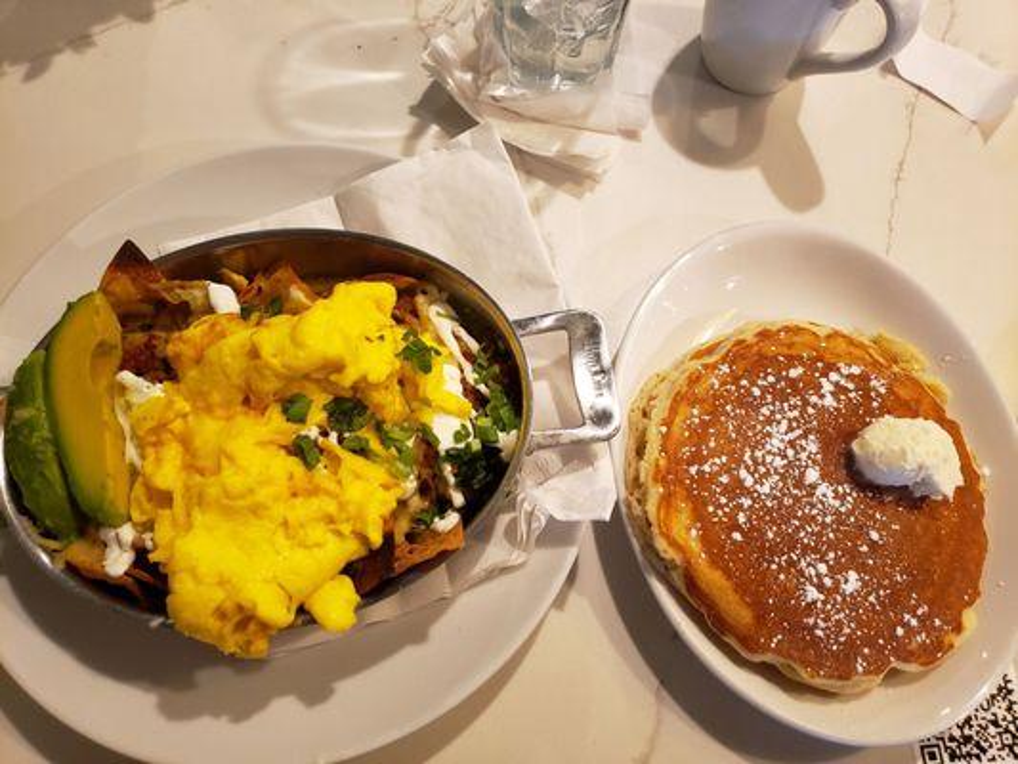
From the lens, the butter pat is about 51.3 cm away.
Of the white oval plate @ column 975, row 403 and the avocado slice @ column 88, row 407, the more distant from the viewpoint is the white oval plate.
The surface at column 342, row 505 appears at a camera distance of 46.0 cm.
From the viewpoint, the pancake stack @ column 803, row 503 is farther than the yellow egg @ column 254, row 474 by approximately 7.3 cm.
